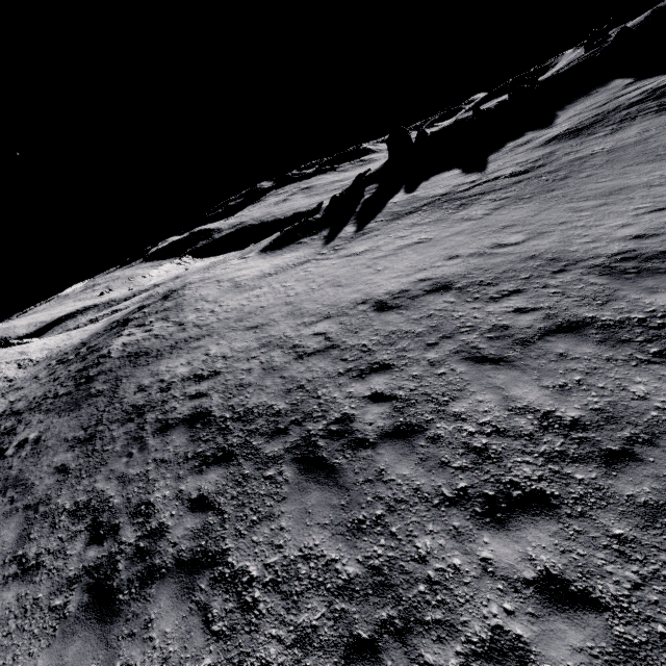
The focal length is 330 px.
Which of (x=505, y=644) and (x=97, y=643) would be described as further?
(x=97, y=643)

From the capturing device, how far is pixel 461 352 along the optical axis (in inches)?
296

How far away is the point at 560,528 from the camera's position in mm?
4121

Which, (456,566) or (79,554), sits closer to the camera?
(456,566)

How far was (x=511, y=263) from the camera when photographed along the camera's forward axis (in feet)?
33.5

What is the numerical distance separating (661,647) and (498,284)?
7.84 m

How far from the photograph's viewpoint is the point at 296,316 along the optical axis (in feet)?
42.2

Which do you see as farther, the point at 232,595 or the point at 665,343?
the point at 665,343

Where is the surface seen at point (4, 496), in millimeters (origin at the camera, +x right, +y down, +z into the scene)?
(-9143, 4564, 9273)

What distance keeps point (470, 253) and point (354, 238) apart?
37.0 feet

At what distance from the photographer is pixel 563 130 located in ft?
77.3

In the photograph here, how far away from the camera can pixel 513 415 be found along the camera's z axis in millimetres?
5656

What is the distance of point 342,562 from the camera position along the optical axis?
15.4ft

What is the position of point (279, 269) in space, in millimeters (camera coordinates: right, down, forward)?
(-3526, -4210, 21906)

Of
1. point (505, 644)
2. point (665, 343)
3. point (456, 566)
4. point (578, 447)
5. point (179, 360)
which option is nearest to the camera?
point (505, 644)

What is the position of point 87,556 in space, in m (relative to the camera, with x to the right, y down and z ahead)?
(-4.71, 4.29, 6.41)

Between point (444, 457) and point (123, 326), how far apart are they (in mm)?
22408

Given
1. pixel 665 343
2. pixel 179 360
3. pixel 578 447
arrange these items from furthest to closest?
1. pixel 179 360
2. pixel 665 343
3. pixel 578 447

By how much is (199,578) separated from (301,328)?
25.2 feet

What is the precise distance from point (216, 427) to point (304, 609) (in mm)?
4871

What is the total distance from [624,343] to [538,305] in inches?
82.9

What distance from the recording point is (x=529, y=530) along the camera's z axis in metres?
4.22

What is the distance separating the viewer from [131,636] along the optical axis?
4.88 metres
